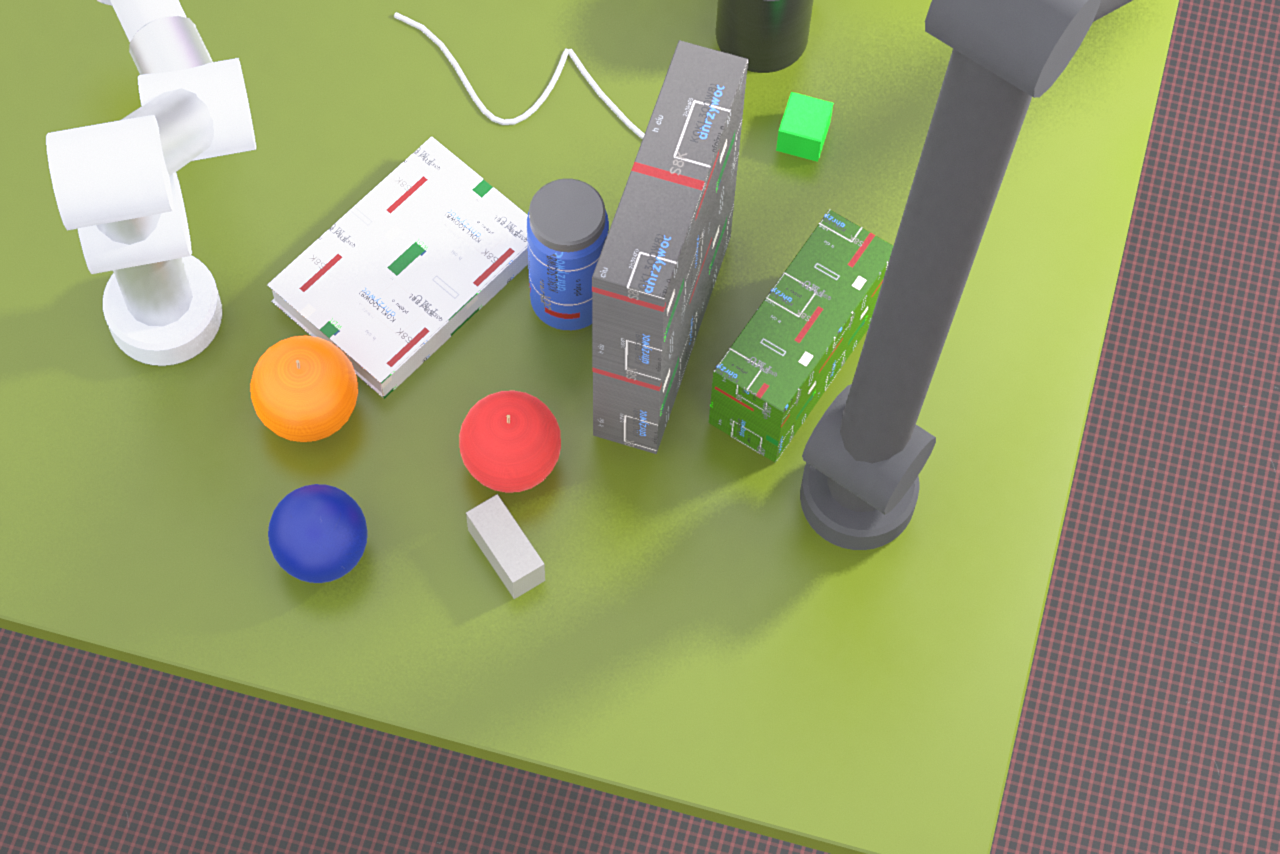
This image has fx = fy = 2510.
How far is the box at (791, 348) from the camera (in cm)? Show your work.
Actual span ≈ 19.1 cm
Opposite edges: (731, 436), (871, 233)
Span in pixels = √((871 − 731)² + (436 − 233)²) = 247 px
Depth = focal length × actual span / span in pixels = 2510 × 19.1 / 247 = 194.1 cm
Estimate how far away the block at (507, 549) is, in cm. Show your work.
Actual span ≈ 7.5 cm
Opposite edges: (478, 505), (533, 587)
Span in pixels = √((533 − 478)² + (587 − 505)²) = 99 px
Depth = focal length × actual span / span in pixels = 2510 × 7.5 / 99 = 190.2 cm
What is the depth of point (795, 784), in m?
1.855
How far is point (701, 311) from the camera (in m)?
1.987
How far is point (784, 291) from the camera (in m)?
1.917
